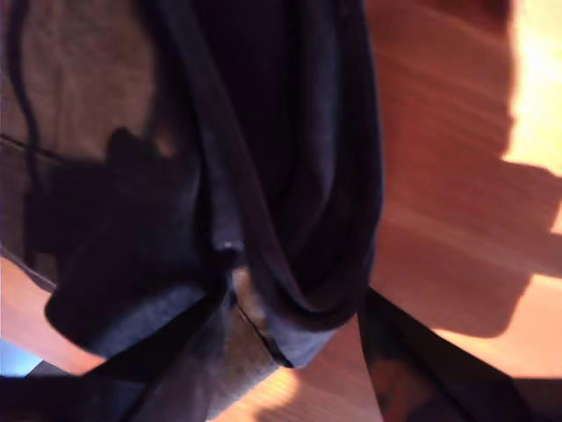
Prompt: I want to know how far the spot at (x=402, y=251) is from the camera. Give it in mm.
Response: I'd say 118 millimeters.

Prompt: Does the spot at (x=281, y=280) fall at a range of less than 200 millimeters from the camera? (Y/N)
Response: Y

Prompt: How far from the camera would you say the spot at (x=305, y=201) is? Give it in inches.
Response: It's roughly 4.3 inches from the lens.

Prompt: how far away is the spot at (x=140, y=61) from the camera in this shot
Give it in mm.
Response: It's about 104 millimeters away.

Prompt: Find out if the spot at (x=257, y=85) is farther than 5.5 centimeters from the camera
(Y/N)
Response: Y

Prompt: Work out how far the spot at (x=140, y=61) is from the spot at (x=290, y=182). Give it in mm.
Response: approx 50 millimeters

